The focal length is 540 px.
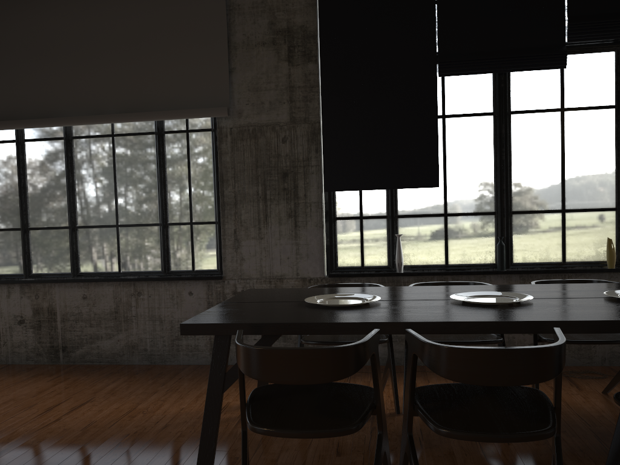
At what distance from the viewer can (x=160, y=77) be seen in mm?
5905

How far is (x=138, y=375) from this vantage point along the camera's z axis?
18.7 feet

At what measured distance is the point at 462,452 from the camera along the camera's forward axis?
3563mm

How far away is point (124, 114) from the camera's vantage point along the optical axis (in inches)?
231

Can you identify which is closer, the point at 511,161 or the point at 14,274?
the point at 511,161

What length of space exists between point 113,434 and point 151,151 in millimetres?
3246

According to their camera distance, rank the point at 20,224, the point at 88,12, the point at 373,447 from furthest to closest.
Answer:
the point at 20,224
the point at 88,12
the point at 373,447

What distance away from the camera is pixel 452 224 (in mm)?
5706

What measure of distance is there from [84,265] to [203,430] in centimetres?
384

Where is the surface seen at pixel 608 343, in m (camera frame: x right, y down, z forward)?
(2.22, 0.70, 4.00)

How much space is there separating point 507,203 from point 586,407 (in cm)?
218

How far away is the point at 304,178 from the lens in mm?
5789

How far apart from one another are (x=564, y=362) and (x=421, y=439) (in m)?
1.67

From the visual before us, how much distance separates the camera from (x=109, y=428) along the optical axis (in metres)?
4.19

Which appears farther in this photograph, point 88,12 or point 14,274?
point 14,274

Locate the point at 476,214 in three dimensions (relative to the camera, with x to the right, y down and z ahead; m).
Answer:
(1.76, -0.37, 5.66)

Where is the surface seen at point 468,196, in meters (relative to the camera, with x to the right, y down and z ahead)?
(1.68, -0.56, 5.67)

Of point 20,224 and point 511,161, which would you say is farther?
point 20,224

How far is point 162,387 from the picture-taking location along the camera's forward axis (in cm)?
525

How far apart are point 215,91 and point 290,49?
926mm

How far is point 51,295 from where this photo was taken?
20.5 feet

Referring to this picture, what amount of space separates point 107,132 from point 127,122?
0.27 meters

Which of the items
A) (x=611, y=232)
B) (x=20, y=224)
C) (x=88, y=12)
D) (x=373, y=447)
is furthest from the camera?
(x=20, y=224)
